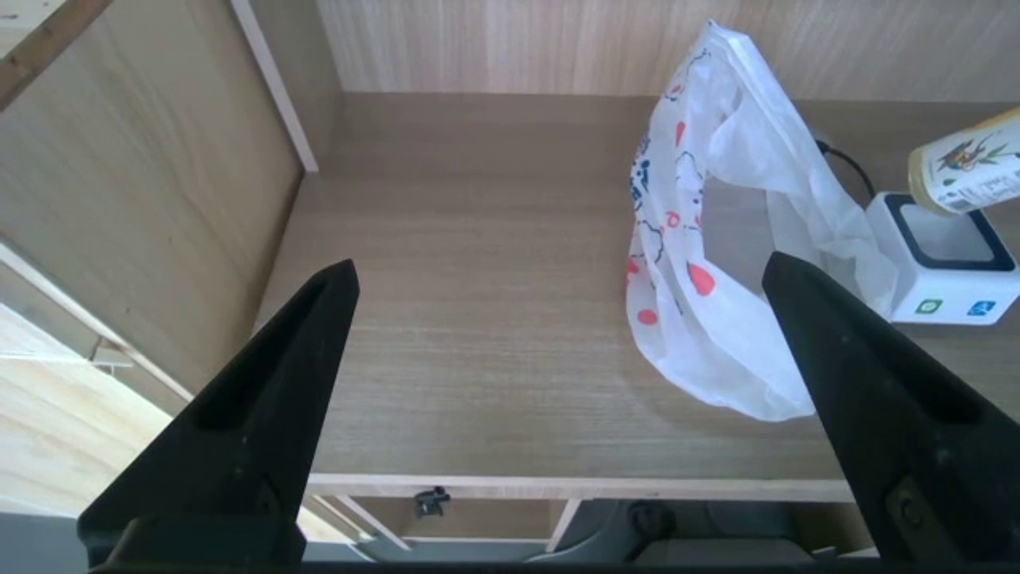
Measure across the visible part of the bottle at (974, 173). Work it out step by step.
Real span ~ 6.0 cm
Endpoints: (958, 133), (987, 205)
Span in pixels = sqrt((987 - 958)**2 + (205 - 133)**2) = 78 px
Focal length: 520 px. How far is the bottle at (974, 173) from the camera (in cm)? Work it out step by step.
Depth = focal length * real span / span in pixels = 520 * 6.0 / 78 = 40.0 cm
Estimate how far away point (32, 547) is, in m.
0.929
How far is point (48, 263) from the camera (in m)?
0.261
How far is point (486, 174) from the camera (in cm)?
53.3
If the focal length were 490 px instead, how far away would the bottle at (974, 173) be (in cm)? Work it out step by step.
Depth = focal length * real span / span in pixels = 490 * 6.0 / 78 = 37.7 cm
